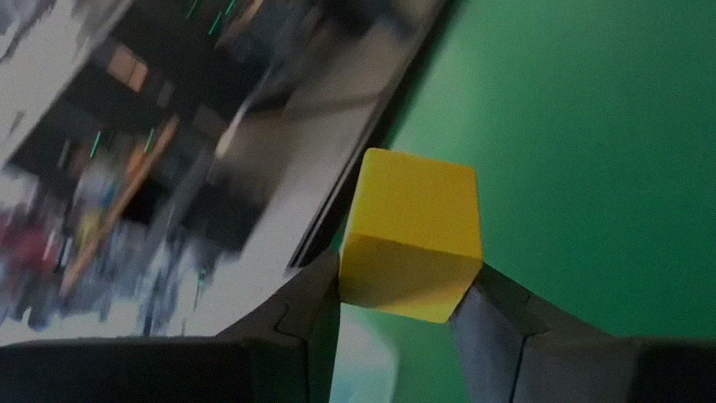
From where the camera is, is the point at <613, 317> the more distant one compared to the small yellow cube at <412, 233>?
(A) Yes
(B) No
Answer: (A)
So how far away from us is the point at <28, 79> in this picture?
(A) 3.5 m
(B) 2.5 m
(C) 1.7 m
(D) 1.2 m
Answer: (B)
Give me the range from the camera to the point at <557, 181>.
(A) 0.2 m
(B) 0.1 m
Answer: (A)
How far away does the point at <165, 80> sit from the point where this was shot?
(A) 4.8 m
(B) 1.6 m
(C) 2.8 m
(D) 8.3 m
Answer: (C)
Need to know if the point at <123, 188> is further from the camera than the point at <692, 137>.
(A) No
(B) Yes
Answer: (B)
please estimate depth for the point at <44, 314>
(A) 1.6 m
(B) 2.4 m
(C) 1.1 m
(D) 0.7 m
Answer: (B)
